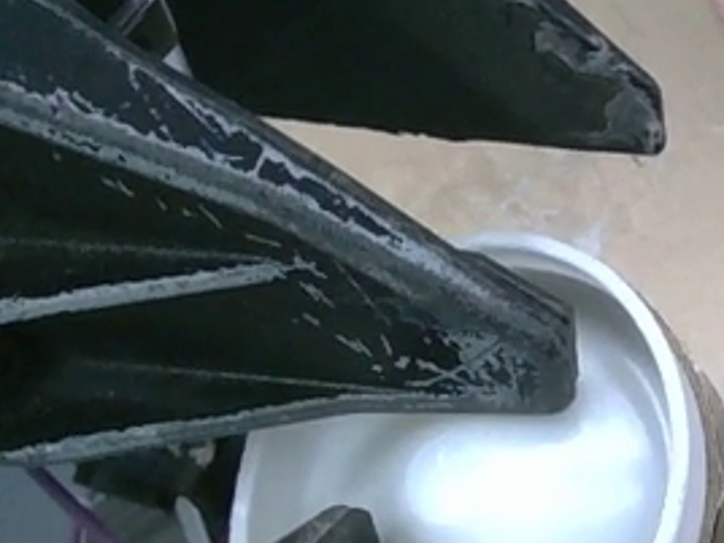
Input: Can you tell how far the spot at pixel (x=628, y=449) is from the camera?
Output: 14.8 centimeters.
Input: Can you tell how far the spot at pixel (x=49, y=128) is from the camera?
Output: 12.4 centimeters.
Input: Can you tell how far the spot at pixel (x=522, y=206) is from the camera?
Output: 62.7 centimeters.
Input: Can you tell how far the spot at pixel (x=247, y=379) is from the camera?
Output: 15.6 centimeters.
